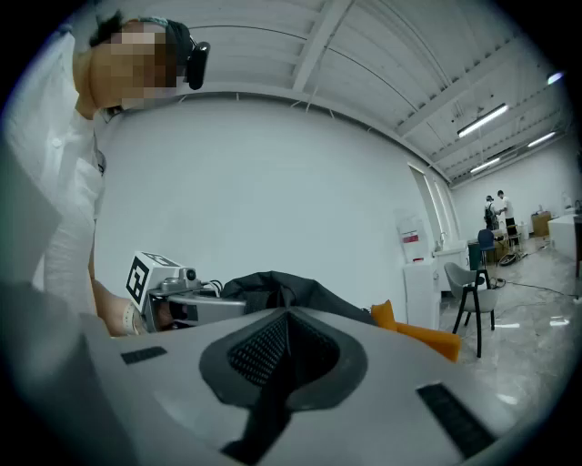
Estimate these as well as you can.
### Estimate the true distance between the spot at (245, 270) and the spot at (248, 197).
44.1 cm

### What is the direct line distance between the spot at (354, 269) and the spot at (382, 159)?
150.8 cm

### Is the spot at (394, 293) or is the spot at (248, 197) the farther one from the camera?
the spot at (394, 293)

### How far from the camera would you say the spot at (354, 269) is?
94.3 cm

